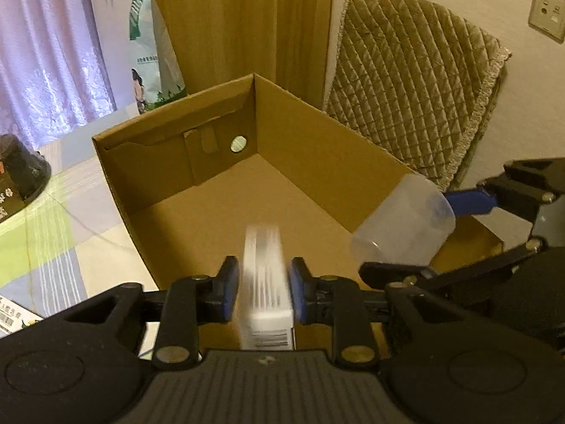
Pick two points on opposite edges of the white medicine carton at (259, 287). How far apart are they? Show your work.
Physical span ≈ 2.0 cm
Opposite edges: (239, 288), (288, 287)
Apparent span = sqrt((288 - 239)^2 + (288 - 287)^2) = 49 px
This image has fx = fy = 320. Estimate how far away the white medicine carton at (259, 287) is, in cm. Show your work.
Depth = focal length * physical span / apparent span = 320 * 2.0 / 49 = 13.1 cm
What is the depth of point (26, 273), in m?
0.310
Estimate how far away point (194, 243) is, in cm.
35.5
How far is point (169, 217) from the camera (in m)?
0.380
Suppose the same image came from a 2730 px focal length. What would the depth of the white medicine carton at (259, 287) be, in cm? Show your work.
Depth = focal length * physical span / apparent span = 2730 * 2.0 / 49 = 111.4 cm
